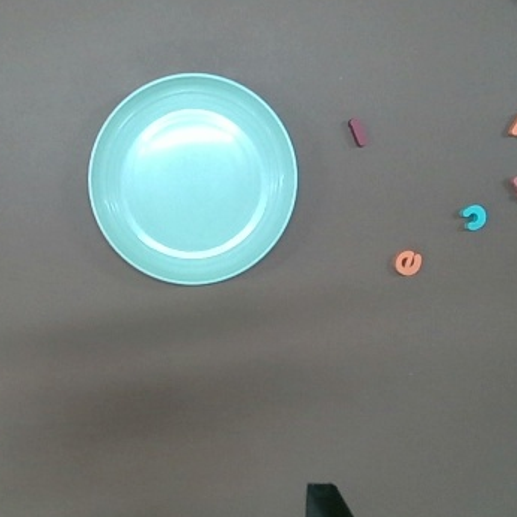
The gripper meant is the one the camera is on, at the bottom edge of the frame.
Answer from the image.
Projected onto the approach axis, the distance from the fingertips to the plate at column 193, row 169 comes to sixteen inches.
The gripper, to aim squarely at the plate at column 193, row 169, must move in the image up.
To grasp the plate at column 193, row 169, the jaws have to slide right.
